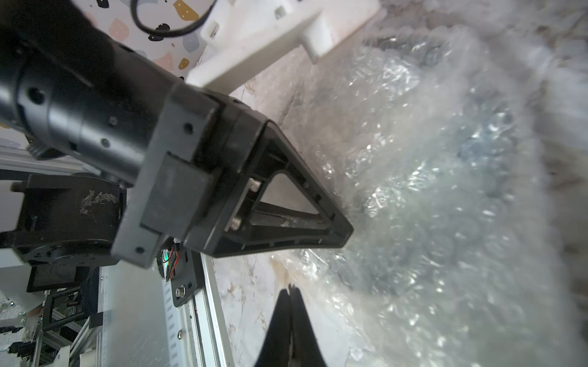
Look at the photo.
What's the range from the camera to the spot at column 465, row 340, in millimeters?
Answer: 102 mm.
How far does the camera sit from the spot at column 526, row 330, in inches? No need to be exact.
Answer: 4 in.
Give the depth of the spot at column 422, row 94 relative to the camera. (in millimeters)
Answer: 126 mm.
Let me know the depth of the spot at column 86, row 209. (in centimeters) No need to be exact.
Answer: 21 cm.
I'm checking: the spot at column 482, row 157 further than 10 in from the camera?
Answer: No.
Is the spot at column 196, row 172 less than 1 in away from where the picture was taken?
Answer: No.
